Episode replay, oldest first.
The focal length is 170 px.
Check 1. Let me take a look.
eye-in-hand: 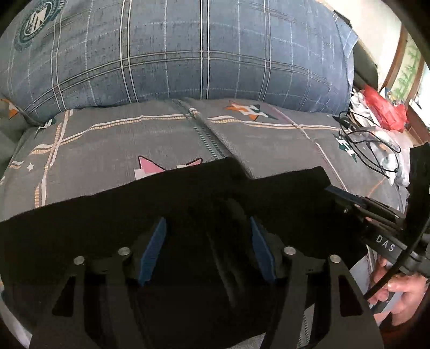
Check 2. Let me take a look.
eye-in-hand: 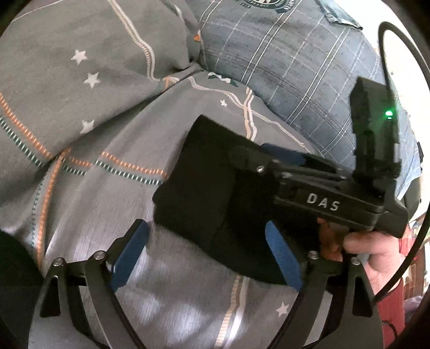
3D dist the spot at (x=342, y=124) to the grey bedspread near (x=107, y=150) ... 52.9 cm
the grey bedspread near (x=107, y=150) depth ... 11.9 cm
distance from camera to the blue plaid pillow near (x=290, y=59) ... 28.2 cm
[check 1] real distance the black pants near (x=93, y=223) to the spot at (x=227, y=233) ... 10.8 cm
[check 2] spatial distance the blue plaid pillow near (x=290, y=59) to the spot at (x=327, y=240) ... 38.9 cm
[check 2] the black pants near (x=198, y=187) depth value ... 13.7 cm
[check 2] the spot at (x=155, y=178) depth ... 13.4 cm
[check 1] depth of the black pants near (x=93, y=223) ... 10.7 cm
